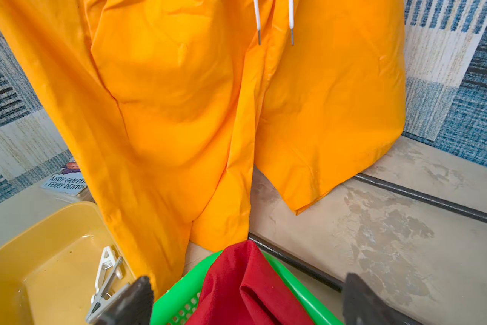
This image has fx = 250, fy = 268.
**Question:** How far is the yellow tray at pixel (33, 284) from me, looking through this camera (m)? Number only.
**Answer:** 0.379

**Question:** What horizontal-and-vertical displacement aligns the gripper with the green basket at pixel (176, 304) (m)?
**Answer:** left 0.072; down 0.157

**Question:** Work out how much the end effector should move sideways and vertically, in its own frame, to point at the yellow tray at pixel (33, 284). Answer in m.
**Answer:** left 0.321; down 0.252

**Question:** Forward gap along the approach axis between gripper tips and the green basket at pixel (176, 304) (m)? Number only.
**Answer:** 0.099

